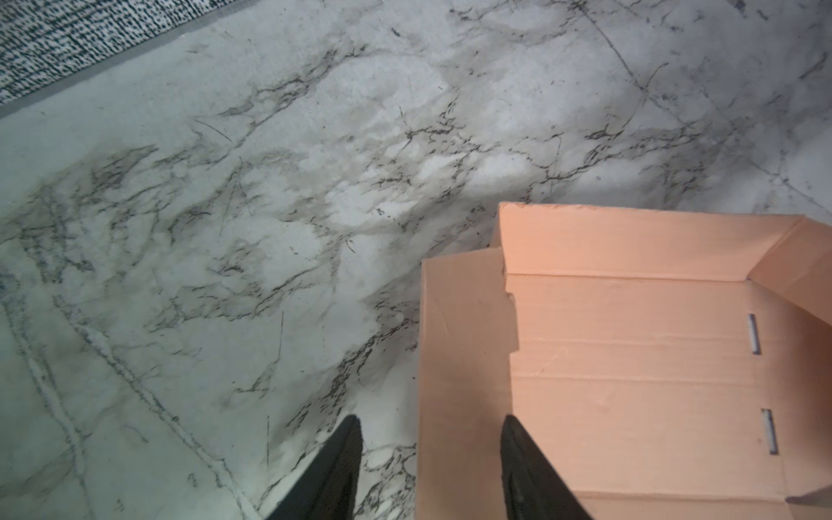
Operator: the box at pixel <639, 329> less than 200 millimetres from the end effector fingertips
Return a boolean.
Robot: true
